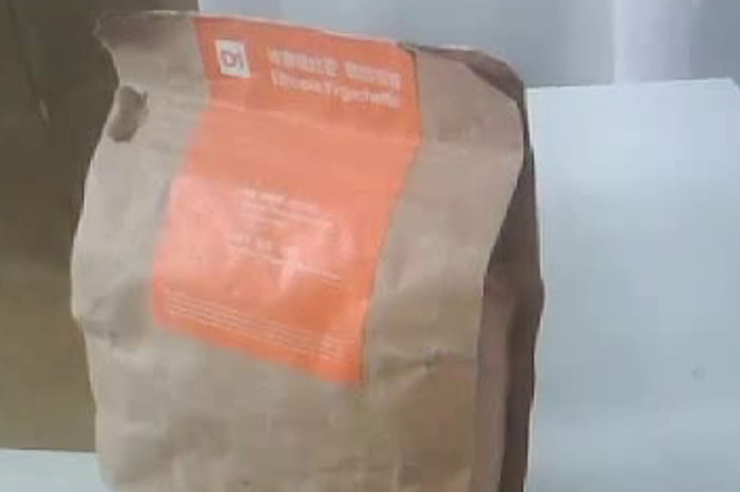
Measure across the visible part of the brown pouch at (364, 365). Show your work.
Actual size: about 13.5 cm
Edges: (88, 342), (532, 380)
Size in pixels = sqrt((532 - 88)^2 + (380 - 342)^2) = 446 px
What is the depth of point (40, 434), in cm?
41.4
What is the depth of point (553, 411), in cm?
42.6
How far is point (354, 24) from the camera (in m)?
0.776
